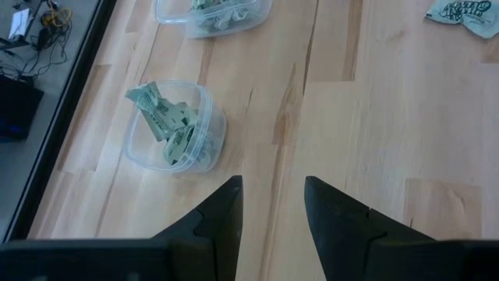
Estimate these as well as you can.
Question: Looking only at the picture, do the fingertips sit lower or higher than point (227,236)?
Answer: higher

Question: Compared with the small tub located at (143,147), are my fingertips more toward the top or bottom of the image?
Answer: bottom

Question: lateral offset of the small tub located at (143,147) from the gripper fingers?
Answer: left 143 mm

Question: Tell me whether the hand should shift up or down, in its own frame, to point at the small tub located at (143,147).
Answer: down

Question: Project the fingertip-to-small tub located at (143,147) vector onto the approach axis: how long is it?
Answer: 189 mm

